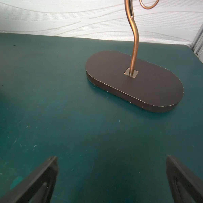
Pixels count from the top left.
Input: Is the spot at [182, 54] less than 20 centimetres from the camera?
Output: No.
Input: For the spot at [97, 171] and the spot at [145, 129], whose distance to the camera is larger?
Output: The spot at [145, 129].
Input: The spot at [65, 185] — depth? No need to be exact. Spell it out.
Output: Fifteen centimetres.
